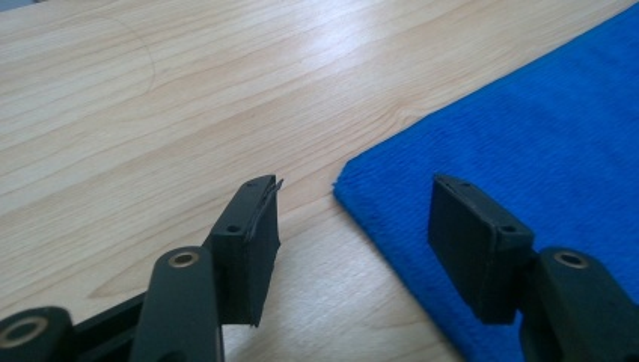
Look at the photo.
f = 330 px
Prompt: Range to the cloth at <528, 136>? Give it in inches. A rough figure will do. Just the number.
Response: 6

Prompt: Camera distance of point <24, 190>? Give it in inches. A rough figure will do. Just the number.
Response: 5

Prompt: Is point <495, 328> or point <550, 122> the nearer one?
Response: point <495, 328>

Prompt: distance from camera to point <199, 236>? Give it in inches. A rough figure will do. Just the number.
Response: 5

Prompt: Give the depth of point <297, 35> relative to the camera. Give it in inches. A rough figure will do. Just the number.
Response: 7

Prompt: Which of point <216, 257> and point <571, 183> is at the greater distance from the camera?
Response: point <571, 183>

